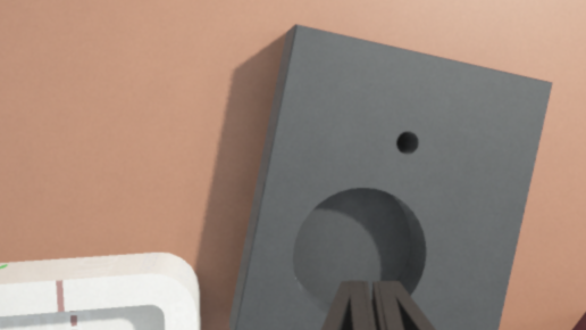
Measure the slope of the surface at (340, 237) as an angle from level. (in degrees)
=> 0
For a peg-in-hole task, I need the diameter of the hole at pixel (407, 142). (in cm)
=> 0.6
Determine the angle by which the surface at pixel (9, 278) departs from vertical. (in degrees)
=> 0
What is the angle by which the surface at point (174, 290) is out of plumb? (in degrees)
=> 90
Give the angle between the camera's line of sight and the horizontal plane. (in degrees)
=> 79
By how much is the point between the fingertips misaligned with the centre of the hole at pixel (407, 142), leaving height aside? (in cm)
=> 3.6
